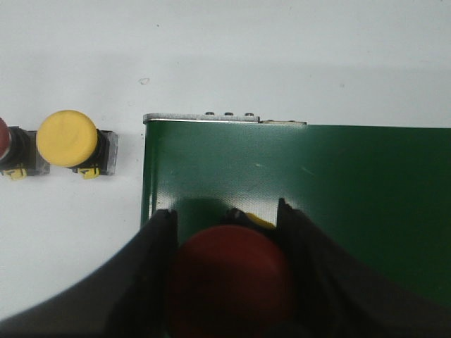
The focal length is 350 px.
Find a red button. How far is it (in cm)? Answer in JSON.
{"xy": [5, 140], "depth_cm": 23.0}
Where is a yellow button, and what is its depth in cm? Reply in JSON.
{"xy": [66, 137], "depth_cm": 22.9}
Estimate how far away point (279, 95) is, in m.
0.317
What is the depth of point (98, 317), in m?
0.056
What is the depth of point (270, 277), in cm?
9.6
